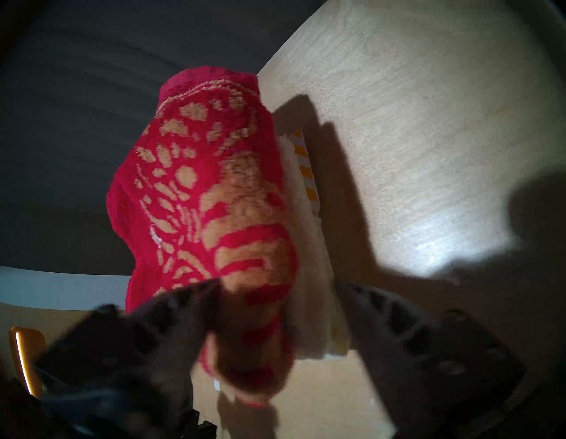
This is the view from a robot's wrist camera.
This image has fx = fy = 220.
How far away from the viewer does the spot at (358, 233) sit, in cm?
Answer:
13.9 cm
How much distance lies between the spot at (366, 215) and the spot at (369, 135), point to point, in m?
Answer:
0.054 m
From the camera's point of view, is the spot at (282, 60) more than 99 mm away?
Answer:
yes
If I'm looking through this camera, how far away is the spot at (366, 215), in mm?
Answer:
137 mm
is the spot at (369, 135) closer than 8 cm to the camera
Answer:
no
